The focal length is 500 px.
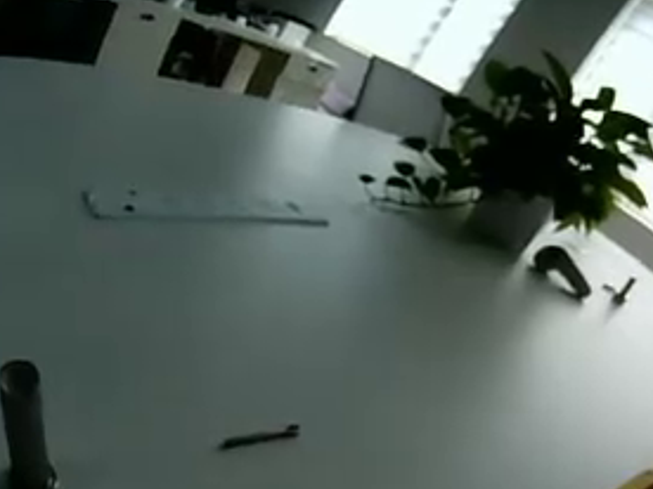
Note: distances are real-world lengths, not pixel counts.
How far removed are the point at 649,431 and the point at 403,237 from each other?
16.11 inches

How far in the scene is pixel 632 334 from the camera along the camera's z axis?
0.769 meters

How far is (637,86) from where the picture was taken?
7.212ft

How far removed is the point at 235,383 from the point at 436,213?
2.100 ft

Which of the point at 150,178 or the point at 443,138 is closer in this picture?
the point at 150,178

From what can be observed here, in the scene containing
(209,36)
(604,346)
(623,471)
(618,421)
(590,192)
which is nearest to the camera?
(623,471)

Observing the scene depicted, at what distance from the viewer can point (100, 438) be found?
235mm

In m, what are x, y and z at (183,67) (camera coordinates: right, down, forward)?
(-1.244, -1.413, 3.777)

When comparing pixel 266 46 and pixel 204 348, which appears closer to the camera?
pixel 204 348

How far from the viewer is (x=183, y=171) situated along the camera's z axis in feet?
1.926

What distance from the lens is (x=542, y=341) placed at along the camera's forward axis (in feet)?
1.869

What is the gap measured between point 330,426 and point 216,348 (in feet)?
0.312

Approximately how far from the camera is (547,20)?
257.8cm

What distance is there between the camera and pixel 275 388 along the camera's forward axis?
1.054 feet

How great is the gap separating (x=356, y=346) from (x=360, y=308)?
0.065 m

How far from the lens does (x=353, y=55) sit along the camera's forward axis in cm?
383.6

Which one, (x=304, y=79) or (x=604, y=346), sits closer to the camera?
(x=604, y=346)

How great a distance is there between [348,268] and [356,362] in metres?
0.163

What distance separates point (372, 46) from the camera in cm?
372.2

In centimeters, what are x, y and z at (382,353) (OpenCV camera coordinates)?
(4.5, 8.9, 40.8)

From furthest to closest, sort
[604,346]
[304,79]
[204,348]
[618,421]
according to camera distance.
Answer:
[304,79], [604,346], [618,421], [204,348]

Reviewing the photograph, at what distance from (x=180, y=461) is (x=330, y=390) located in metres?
0.130

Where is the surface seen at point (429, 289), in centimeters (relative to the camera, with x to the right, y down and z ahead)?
(11.9, 5.2, 56.9)
